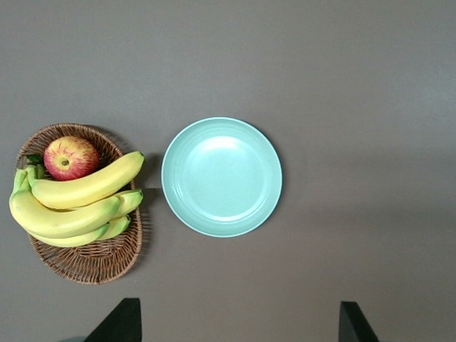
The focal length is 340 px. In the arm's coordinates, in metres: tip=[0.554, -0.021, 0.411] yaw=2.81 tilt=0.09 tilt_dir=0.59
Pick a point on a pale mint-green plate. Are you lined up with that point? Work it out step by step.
Pale mint-green plate: at (221, 175)
Going straight down, the gripper lands at: (268, 192)
Offset right in the picture ≈ -0.079 m
Offset up in the picture ≈ 0.028 m
Picture right, in the arm's axes = (cos(yaw), sin(yaw)) = (cos(2.81), sin(2.81)) = (-0.946, 0.326)
Picture up, in the arm's axes = (-sin(yaw), cos(yaw)) = (-0.326, -0.946)
Move = offset right * picture right + offset up * picture up = -0.079 * (-0.946, 0.326) + 0.028 * (-0.326, -0.946) = (0.066, -0.052) m
Target = tip + move = (0.554, -0.021) + (0.066, -0.052) = (0.620, -0.073) m
Distance to move = sqrt(0.066^2 + (-0.052)^2) = 0.084 m
Lined up (within 0.02 m)? 0.084 >= 0.02, so no
